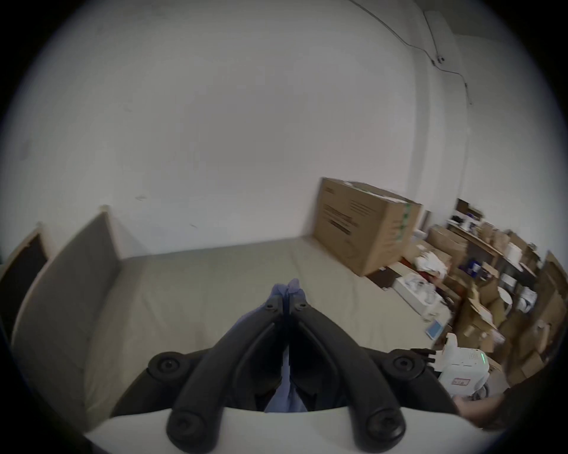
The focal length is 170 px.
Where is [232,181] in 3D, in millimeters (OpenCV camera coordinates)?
(-317, -287, 984)

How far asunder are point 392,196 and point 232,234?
1.220m

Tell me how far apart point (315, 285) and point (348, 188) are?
630mm

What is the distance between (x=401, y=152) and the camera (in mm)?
1523

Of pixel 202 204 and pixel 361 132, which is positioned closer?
pixel 202 204

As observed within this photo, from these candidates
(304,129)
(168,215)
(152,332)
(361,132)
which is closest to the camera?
(152,332)

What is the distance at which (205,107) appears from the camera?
2.376 feet

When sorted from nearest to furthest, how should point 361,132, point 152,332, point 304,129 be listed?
point 152,332 < point 304,129 < point 361,132

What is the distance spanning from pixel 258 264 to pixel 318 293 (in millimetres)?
392

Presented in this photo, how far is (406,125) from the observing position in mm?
1391

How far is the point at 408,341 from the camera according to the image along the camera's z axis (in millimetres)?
518

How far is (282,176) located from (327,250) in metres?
0.636

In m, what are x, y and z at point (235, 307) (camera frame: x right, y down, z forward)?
(-0.219, 0.354, 0.676)

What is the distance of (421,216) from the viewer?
227.5 cm

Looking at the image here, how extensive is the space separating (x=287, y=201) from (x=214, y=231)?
21.66 inches

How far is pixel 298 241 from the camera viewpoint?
131.9 cm

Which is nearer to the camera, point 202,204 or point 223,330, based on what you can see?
point 223,330

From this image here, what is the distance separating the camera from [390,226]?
2.839 ft

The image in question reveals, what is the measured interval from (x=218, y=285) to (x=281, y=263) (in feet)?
1.339

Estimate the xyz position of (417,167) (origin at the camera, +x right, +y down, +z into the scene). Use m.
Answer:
(1.863, -0.844, 1.767)

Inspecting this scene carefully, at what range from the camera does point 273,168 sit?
105.6 centimetres

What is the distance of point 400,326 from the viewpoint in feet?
1.990

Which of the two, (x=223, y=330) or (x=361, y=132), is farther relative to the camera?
(x=361, y=132)
